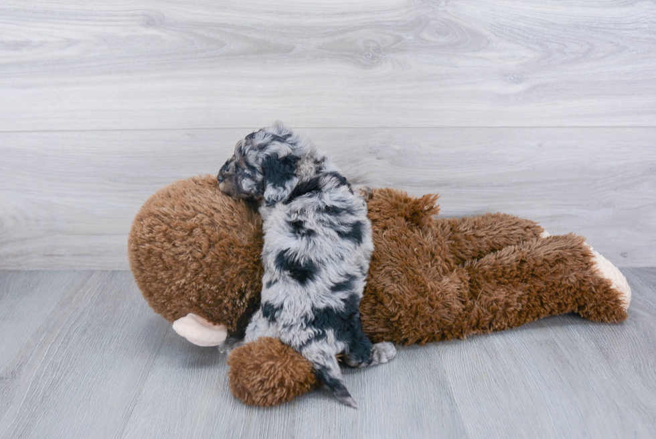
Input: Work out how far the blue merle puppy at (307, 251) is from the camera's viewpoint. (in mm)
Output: That's 730 mm.
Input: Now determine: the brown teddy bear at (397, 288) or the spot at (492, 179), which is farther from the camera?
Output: I'd go with the spot at (492, 179).
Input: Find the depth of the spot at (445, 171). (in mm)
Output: 936 mm, roughly.
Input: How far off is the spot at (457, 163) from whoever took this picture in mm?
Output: It's 931 mm away.
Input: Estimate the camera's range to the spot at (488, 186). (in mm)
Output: It's about 945 mm away.
